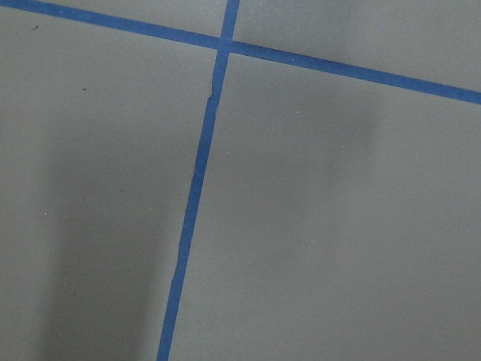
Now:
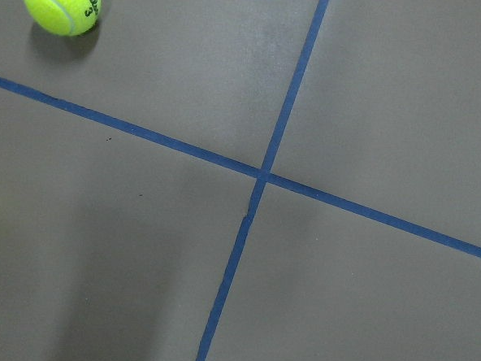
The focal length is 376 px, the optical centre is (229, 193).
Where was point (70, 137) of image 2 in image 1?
out of view
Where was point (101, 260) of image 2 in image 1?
[54, 170]
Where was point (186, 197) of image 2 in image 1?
[137, 85]
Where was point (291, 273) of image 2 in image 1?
[271, 156]
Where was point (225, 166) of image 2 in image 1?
[177, 40]
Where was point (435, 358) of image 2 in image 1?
[448, 229]
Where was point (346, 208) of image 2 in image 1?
[329, 71]
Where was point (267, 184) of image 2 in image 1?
[231, 54]
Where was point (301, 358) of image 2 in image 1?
[294, 248]
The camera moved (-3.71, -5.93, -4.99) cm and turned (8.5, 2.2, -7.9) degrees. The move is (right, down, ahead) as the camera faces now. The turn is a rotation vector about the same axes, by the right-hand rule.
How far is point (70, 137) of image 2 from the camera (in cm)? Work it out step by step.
In image 1: out of view, so can't triangulate
Estimated depth ≈ 37.6 cm
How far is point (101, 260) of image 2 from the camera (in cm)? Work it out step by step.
In image 1: (54, 170)
Lens distortion: small
Without the rotation = (54, 170) rotated by (-8.5, -2.2, 7.9) degrees = (38, 201)
Disparity in x = 38 − 101 = -63 px
Pixels from centre = 38 − 229 = -191 px
Depth = (focal length × move right − pixels from centre × move ahead) / disparity = (376 × (-3.71) − (-191) × (-4.99)) / (-63) = (-1394.96 − 953.09) / (-63) = -2348.05 / (-63) = 37.3 cm
